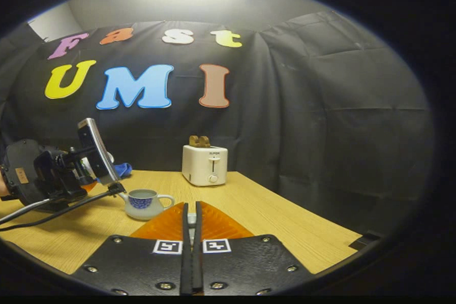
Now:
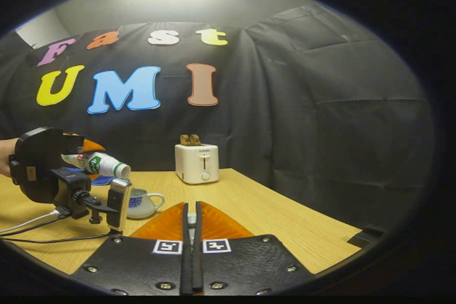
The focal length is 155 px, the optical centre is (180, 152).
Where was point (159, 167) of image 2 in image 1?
[164, 167]
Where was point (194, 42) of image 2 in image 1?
[208, 43]
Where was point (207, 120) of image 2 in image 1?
[216, 122]
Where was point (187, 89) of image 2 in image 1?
[199, 90]
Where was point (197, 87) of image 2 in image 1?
[209, 88]
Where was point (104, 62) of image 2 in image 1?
[117, 58]
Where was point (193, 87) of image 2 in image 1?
[206, 88]
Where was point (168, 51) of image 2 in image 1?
[181, 50]
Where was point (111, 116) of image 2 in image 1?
[120, 113]
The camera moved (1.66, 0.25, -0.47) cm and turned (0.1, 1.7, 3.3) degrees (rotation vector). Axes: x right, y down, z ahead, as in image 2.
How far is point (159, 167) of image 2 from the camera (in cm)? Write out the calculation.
Same point in image 1: (164, 167)
Lens distortion: small
Without the rotation = (164, 167) rotated by (-0.1, -1.7, -3.3) degrees = (160, 168)
Parallax in x = 160 − 159 = 1 px, too small to triangulate
Estimated depth ≈ 73.4 cm
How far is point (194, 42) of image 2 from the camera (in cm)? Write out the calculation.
Same point in image 1: (208, 43)
Lens distortion: too large to triangulate
Estimated depth ≈ 64.1 cm
